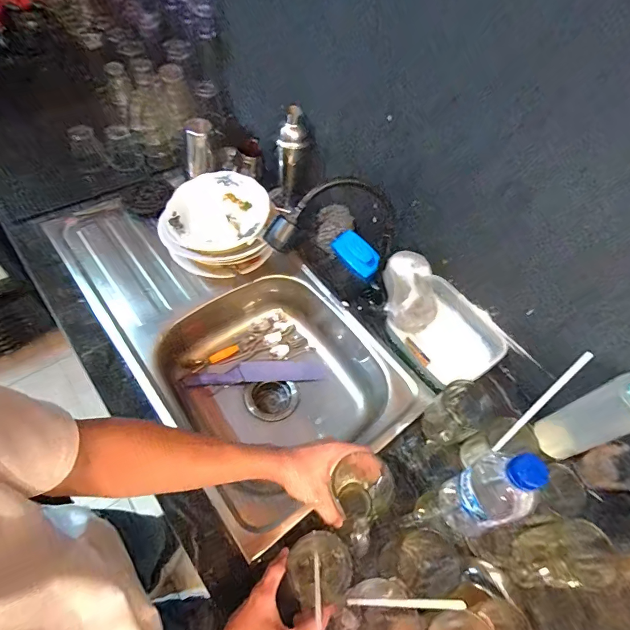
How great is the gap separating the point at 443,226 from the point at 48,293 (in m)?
0.731

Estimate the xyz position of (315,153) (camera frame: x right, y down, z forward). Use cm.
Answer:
(0.2, -34.8, 84.8)

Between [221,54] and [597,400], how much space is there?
1.094 meters

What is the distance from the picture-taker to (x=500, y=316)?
697mm

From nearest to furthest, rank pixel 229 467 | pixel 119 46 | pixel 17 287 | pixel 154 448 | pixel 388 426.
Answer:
pixel 154 448, pixel 229 467, pixel 388 426, pixel 119 46, pixel 17 287

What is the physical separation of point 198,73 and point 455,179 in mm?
749

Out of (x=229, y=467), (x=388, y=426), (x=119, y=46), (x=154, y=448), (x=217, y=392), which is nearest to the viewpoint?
(x=154, y=448)

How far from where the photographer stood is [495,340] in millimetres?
717

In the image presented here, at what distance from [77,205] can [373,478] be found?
2.671 feet

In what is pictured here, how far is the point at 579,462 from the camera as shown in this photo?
65.7cm

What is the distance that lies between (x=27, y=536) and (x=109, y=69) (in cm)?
97.9

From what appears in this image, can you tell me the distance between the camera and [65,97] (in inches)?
42.86

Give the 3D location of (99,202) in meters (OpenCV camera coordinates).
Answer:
(-0.471, -0.247, 0.863)

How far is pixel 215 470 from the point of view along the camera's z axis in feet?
1.514

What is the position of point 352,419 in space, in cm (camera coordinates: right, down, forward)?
(7.4, 20.5, 77.1)

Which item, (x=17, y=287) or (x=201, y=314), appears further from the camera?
(x=17, y=287)

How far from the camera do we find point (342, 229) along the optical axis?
86.3cm

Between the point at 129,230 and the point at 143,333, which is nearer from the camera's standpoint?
the point at 143,333

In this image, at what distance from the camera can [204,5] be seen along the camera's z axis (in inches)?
35.62

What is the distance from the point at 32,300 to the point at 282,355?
102.8 centimetres

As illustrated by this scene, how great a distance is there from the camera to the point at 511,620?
501 millimetres

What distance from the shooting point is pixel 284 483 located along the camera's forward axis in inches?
19.39
